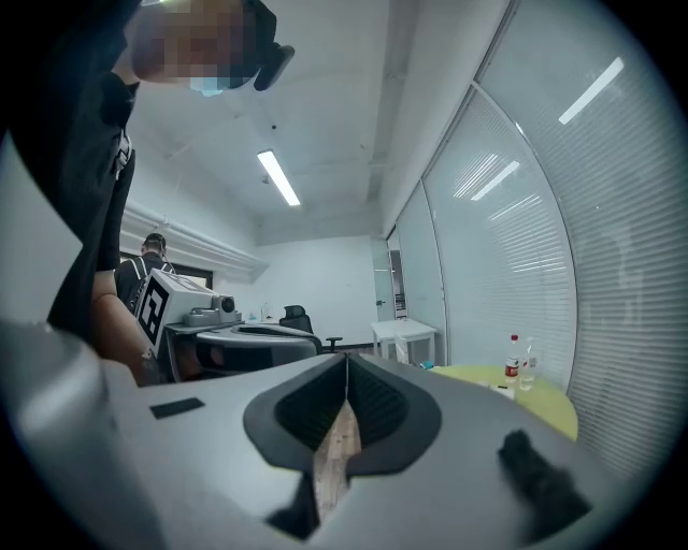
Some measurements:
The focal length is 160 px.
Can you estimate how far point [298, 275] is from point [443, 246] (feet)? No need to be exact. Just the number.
10
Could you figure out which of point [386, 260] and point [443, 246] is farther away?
point [386, 260]
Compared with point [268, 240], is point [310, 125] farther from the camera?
no
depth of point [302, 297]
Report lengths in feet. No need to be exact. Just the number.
11
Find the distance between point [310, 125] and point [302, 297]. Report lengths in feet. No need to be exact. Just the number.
10
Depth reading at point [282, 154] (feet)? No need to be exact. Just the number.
7
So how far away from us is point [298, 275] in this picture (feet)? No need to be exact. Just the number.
12
